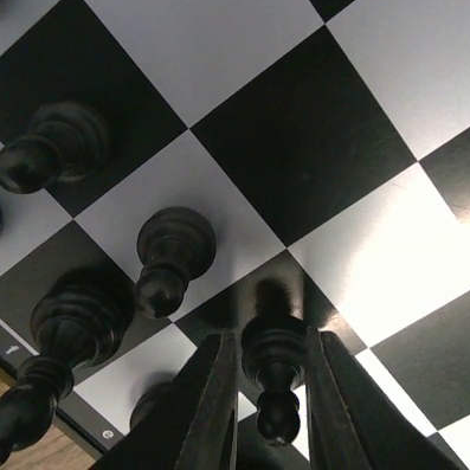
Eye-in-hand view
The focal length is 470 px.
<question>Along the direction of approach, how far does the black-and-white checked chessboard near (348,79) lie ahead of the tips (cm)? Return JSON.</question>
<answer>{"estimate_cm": 1.4}</answer>
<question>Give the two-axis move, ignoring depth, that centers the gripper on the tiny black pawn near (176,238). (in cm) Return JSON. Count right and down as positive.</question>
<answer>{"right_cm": -1.8, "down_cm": -2.6}</answer>
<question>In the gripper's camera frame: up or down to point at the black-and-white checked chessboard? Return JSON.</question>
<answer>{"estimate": "up"}</answer>
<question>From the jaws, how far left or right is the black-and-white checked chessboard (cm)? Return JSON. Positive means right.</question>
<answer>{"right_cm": 1.4}</answer>
